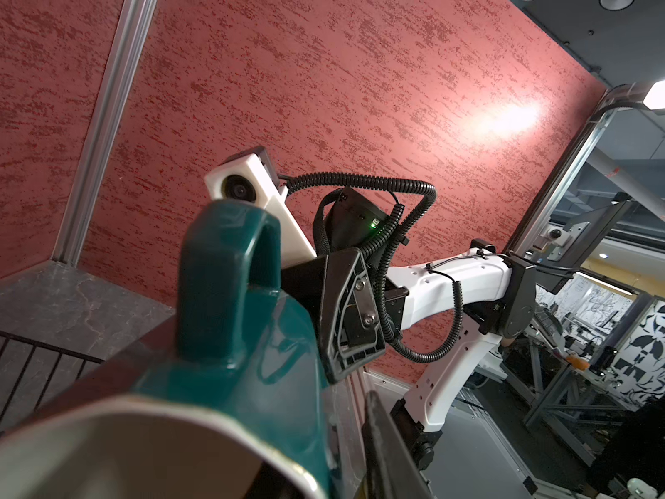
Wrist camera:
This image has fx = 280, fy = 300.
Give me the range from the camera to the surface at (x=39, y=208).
21in
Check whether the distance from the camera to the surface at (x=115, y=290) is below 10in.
no
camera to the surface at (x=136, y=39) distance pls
22in
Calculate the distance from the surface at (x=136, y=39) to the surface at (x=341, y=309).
28in
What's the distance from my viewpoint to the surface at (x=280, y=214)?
8in
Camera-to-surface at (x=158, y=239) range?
27in
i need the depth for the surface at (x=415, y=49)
25in
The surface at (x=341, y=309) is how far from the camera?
6in
